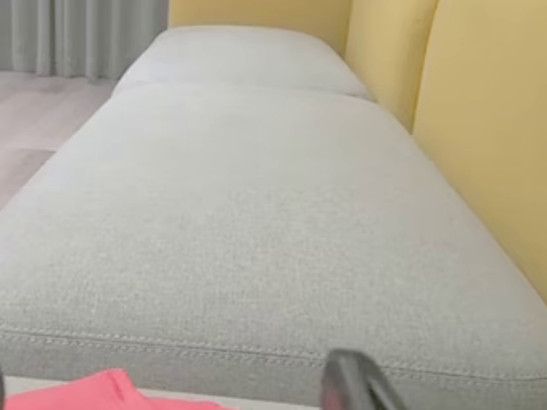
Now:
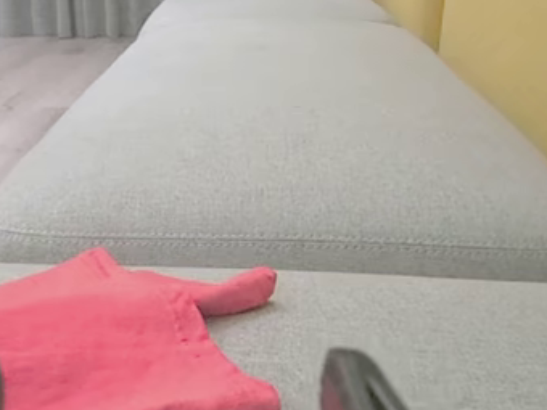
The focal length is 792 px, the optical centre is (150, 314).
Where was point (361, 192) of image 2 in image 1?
[329, 303]
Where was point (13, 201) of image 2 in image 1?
out of view
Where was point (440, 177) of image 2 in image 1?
[411, 291]
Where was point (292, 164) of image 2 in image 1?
[259, 266]
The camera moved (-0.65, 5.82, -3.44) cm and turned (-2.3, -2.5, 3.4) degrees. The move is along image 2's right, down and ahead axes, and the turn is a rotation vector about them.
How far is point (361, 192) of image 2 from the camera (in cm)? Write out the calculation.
Same point in image 1: (329, 303)
Lens distortion: small
Without the rotation = (329, 303) rotated by (2.3, 2.5, -3.4) degrees = (364, 259)
Disparity in y = 259 - 192 = 67 px
Pixels from centre = 259 - 314 = -55 px
Depth = (focal length × move down - pixels from centre × move ahead) / disparity = (792 × 5.82 - (-55) × (-3.44)) / 67 = (4609.44 - 189.2) / 67 = 4420.24 / 67 = 66.0 cm
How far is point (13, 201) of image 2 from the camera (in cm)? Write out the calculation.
Same point in image 1: out of view, so can't triangulate
Depth ≈ 69.1 cm
